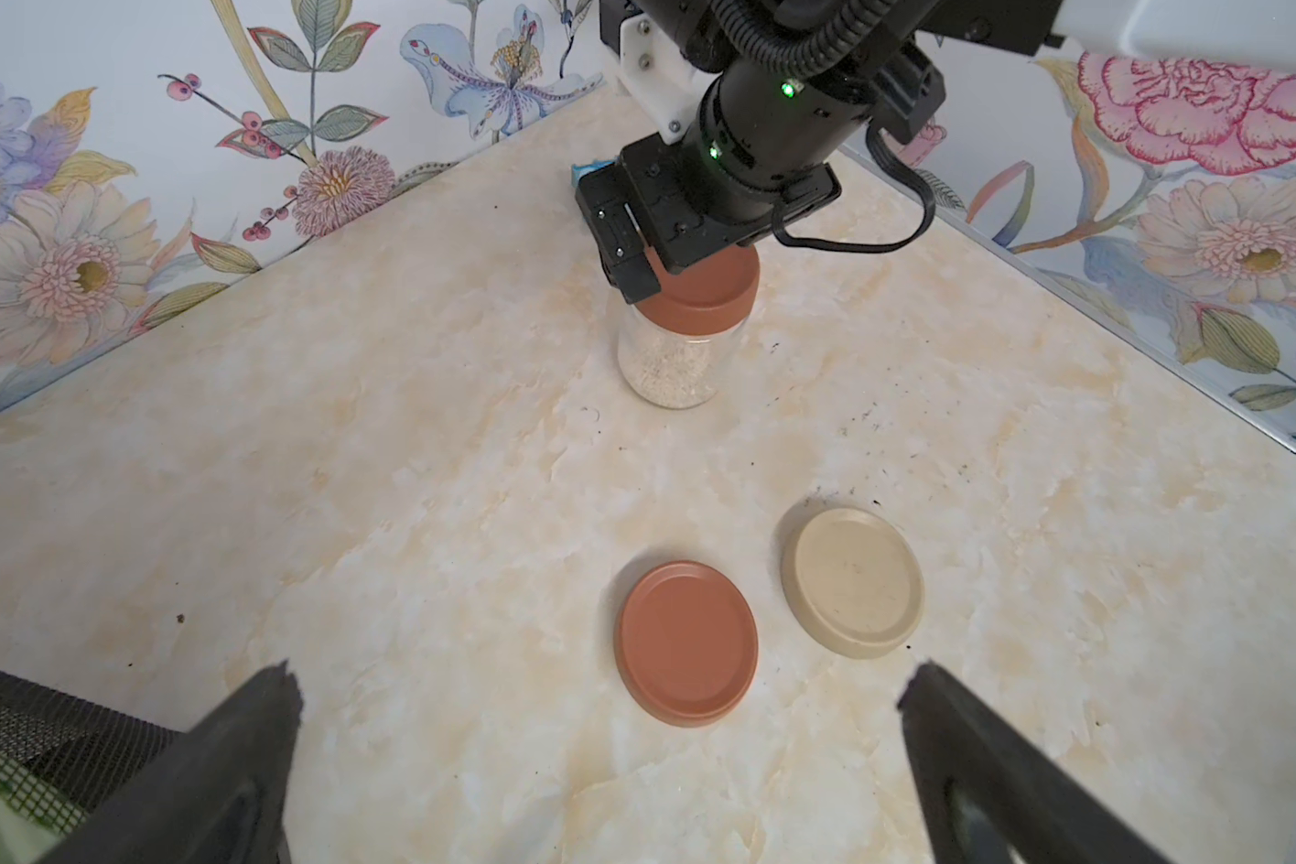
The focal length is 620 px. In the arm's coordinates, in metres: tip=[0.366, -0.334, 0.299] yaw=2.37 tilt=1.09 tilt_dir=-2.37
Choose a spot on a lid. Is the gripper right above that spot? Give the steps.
Lid: pixel (688, 633)
Where the gripper would land: (576, 791)
Offset right in the image: about 0.063 m
Offset up in the image: about 0.070 m
Image right, in the arm's axes = (cos(yaw), sin(yaw)) = (cos(2.37), sin(2.37)) = (-0.717, 0.697)
Image up, in the arm's axes = (-sin(yaw), cos(yaw)) = (-0.697, -0.717)
Move = offset right * image right + offset up * image up = 0.063 * (-0.717, 0.697) + 0.070 * (-0.697, -0.717) = (-0.094, -0.006) m
Target = tip + move = (0.366, -0.334) + (-0.094, -0.006) = (0.272, -0.340) m
Distance to move = sqrt((-0.094)^2 + (-0.006)^2) = 0.094 m
Lined up (within 0.02 m)? 0.094 >= 0.02, so no
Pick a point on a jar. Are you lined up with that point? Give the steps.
Jar: pixel (682, 329)
Where the gripper would land: (576, 791)
Offset right in the image: about 0.057 m
Offset up in the image: about 0.212 m
Image right, in the arm's axes = (cos(yaw), sin(yaw)) = (cos(2.37), sin(2.37)) = (-0.717, 0.697)
Image up, in the arm's axes = (-sin(yaw), cos(yaw)) = (-0.697, -0.717)
Move = offset right * image right + offset up * image up = 0.057 * (-0.717, 0.697) + 0.212 * (-0.697, -0.717) = (-0.189, -0.112) m
Target = tip + move = (0.366, -0.334) + (-0.189, -0.112) = (0.177, -0.446) m
Distance to move = sqrt((-0.189)^2 + (-0.112)^2) = 0.220 m
Lined up (within 0.02 m)? 0.220 >= 0.02, so no
